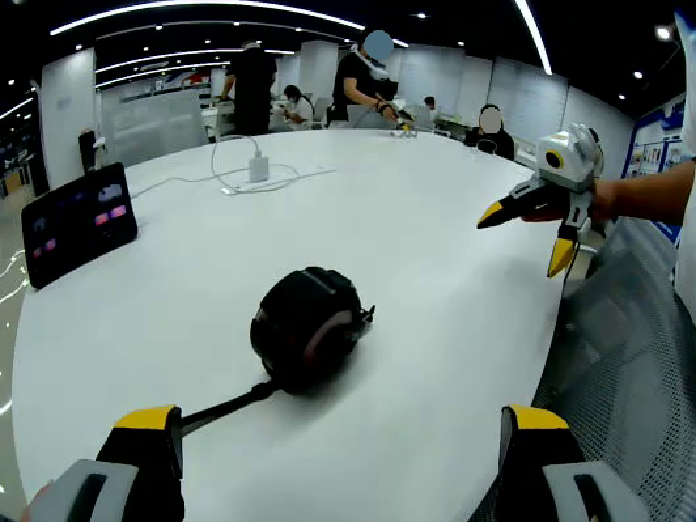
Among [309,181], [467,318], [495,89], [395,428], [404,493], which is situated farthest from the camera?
[495,89]

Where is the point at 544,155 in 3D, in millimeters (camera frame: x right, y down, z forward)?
(246, -140, 267)

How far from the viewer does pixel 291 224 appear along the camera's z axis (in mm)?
435

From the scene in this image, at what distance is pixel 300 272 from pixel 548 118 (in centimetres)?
612.1

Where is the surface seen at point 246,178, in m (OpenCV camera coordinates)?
(-0.239, -0.198, 0.607)

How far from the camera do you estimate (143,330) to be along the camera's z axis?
22.6cm

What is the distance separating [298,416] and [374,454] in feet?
0.212

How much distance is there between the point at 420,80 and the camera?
542.8 cm

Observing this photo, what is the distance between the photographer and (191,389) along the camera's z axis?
0.187m

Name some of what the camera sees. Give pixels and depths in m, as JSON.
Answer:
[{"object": "tape measure", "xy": [308, 327], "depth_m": 0.167}]

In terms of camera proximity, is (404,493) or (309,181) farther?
(309,181)

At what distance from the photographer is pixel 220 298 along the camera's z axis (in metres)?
0.281

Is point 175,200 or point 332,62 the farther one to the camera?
point 332,62

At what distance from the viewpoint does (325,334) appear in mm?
182

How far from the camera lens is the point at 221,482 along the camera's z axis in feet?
0.426

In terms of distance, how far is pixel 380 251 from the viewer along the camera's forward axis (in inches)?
15.37

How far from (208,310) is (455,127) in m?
5.698

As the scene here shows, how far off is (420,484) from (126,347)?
0.967ft
